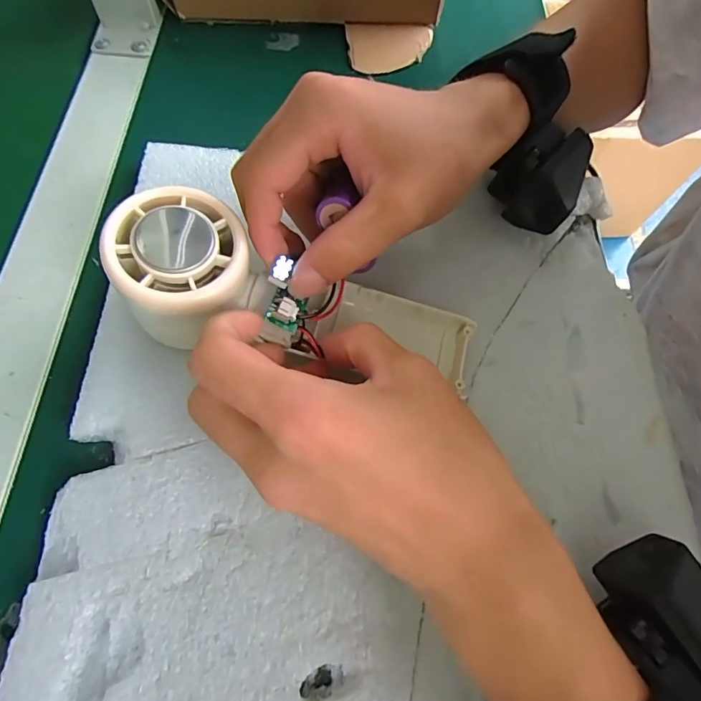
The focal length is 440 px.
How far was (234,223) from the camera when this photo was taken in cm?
18.7

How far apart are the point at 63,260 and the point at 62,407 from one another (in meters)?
0.085

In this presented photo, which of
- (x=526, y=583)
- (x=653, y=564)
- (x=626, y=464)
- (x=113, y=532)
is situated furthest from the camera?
(x=626, y=464)

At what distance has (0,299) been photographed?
231 millimetres

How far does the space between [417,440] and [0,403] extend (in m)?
0.199

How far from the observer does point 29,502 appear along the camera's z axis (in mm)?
195

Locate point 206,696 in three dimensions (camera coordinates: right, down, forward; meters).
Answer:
(-0.053, 0.128, 0.164)

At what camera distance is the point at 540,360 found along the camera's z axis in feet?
0.744

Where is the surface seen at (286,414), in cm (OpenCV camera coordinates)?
(-1.9, 1.9, 13.3)

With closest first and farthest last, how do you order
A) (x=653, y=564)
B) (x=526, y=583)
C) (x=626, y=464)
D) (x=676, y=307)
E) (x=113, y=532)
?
(x=526, y=583), (x=653, y=564), (x=113, y=532), (x=626, y=464), (x=676, y=307)

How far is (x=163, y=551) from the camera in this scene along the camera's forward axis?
182 mm

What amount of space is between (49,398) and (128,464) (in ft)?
0.196

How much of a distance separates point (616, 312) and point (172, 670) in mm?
263

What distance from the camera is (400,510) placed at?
0.136 meters

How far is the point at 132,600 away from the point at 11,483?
7.9cm

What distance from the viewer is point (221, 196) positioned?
0.837 feet

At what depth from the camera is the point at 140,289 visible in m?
0.169

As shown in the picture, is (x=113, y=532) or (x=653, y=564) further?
(x=113, y=532)

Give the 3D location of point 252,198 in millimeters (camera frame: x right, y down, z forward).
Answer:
(-38, -60, 174)

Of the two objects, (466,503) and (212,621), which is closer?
(466,503)

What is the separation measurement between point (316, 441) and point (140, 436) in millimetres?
106

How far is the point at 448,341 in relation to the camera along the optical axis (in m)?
0.224
